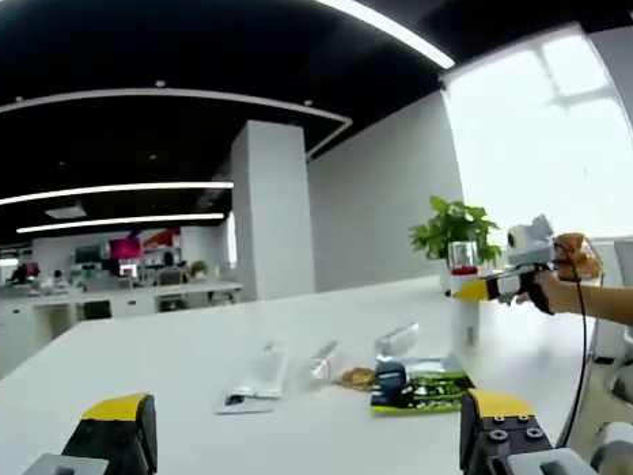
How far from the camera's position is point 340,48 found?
2.18 m

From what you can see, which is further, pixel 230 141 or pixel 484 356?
pixel 230 141

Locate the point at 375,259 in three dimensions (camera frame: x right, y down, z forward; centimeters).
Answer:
(66.2, 24.5, 316.8)

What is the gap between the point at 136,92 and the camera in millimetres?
2025

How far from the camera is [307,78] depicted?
101.68 inches

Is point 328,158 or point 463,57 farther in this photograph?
point 328,158

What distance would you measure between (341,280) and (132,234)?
3.80 metres

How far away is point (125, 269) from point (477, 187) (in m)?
4.61

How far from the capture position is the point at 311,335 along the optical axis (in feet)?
1.86

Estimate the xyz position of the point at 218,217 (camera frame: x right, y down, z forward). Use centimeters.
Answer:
(-175.9, -37.3, 494.9)

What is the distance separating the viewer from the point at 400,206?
291.7 centimetres

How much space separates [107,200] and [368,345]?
5.32m

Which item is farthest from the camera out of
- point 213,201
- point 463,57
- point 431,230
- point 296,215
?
point 213,201

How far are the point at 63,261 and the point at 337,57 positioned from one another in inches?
212.14

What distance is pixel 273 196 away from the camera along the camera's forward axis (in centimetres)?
318.5

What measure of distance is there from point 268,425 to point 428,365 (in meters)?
0.22

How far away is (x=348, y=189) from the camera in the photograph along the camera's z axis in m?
3.51

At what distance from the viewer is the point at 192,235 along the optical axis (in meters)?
4.75

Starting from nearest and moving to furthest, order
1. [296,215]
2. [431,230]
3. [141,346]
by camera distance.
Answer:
[141,346] < [431,230] < [296,215]

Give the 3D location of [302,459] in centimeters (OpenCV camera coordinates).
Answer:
(-0.9, 17.1, 17.4)

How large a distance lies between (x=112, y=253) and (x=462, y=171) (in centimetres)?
516.2

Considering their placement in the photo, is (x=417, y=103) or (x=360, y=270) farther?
(x=360, y=270)

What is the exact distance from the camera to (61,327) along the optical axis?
1.92 metres
